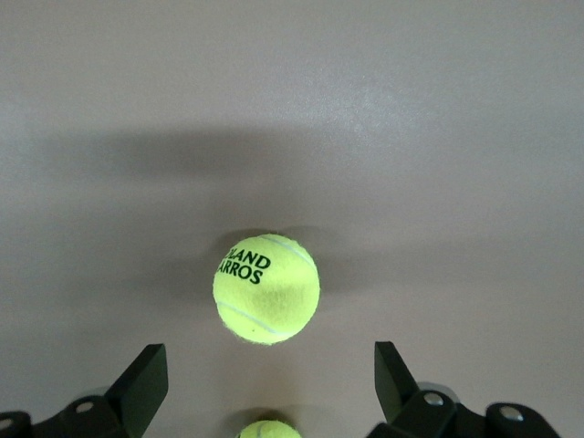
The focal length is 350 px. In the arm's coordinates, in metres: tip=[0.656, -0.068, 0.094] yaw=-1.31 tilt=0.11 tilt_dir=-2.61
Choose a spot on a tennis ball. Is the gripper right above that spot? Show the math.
Tennis ball: at (266, 287)
Going straight down, the gripper lands at: (272, 309)
Offset right in the image ≈ -0.003 m
Offset up in the image ≈ 0.012 m
Image right, in the arm's axes = (cos(yaw), sin(yaw)) = (cos(-1.31), sin(-1.31)) = (0.258, -0.966)
Image up, in the arm's axes = (-sin(yaw), cos(yaw)) = (0.966, 0.258)
Move = offset right × image right + offset up × image up = -0.003 × (0.258, -0.966) + 0.012 × (0.966, 0.258) = (0.011, 0.006) m
Target = tip + move = (0.656, -0.068) + (0.011, 0.006) = (0.667, -0.062) m
Distance to move = √(0.011² + 0.006²) = 0.013 m
Lined up (within 0.02 m)? 0.013 < 0.02, so yes
